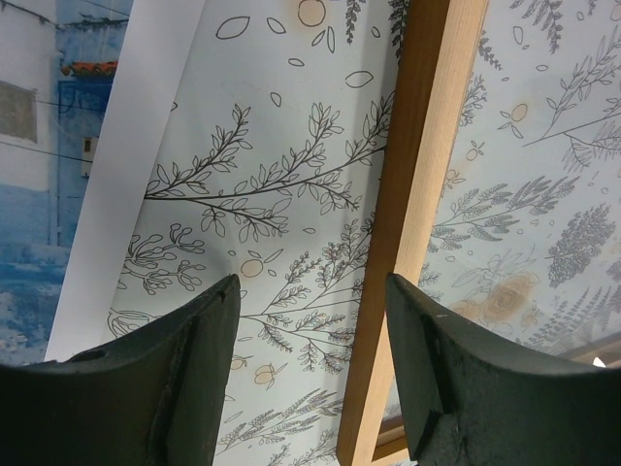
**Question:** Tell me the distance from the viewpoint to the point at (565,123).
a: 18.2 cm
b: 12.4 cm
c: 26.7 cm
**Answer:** a

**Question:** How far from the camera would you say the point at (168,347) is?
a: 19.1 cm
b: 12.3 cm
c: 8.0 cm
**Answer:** c

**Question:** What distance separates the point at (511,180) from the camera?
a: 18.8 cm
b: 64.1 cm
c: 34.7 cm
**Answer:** a

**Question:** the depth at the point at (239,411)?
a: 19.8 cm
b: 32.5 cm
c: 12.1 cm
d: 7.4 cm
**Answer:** a

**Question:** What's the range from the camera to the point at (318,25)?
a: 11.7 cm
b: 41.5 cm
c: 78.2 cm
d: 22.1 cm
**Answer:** a

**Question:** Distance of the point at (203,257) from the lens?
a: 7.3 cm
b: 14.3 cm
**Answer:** b

